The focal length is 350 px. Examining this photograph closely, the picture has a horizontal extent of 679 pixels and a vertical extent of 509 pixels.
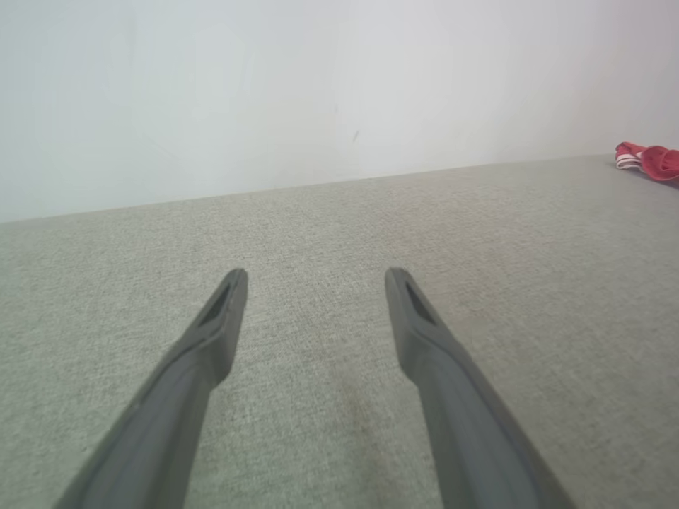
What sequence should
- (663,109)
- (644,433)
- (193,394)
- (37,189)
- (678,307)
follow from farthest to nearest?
(663,109) > (37,189) > (678,307) > (644,433) > (193,394)

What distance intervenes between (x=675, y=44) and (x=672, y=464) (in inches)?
34.09

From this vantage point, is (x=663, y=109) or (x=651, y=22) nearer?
(x=651, y=22)

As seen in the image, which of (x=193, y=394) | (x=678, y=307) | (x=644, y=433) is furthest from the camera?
(x=678, y=307)

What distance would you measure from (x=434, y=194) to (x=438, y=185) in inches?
1.12

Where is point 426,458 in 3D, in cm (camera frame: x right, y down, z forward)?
(3.0, 7.0, 11.6)

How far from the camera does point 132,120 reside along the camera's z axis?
388 mm

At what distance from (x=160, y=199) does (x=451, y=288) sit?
401 mm

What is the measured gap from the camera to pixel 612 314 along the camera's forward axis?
0.600 feet

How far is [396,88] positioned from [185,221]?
14.83 inches

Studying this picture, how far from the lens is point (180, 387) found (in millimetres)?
67

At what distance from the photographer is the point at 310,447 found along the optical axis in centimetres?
11.5

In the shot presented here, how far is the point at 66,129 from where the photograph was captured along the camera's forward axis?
36.4 cm

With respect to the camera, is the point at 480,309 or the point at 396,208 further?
the point at 396,208

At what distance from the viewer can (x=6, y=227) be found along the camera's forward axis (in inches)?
9.33

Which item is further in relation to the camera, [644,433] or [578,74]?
[578,74]

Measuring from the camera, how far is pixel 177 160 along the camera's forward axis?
16.89 inches

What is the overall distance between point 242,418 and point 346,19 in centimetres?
46.9

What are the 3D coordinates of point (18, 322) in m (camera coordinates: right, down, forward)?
(-0.158, 0.033, 0.151)

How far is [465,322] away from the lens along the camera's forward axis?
0.558 feet

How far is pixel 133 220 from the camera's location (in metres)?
0.252

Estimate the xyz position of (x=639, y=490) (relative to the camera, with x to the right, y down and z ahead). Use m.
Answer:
(0.103, 0.081, 0.113)

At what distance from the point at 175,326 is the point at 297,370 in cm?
6.3
